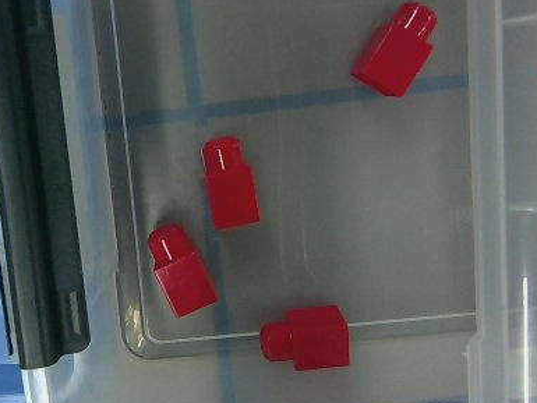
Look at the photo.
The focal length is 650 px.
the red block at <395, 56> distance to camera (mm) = 400
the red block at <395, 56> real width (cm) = 3.7
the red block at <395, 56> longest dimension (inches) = 2.3
